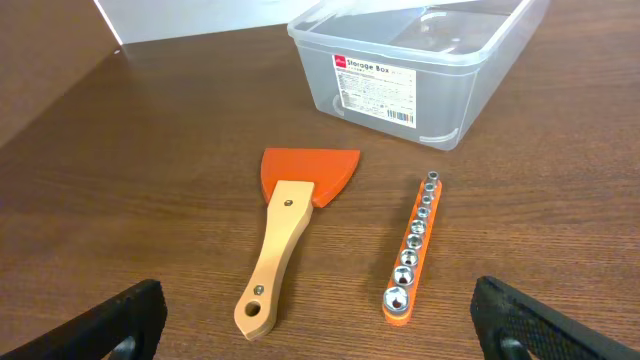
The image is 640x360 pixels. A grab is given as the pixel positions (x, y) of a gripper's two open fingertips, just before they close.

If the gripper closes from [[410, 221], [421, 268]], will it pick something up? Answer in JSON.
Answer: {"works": false, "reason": "too_narrow"}

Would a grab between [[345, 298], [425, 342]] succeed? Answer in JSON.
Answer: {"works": false, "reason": "off_balance"}

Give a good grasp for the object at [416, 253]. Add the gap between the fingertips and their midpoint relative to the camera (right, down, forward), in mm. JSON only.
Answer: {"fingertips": [[389, 236], [444, 249]], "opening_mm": 39, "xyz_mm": [69, 45, 236]}

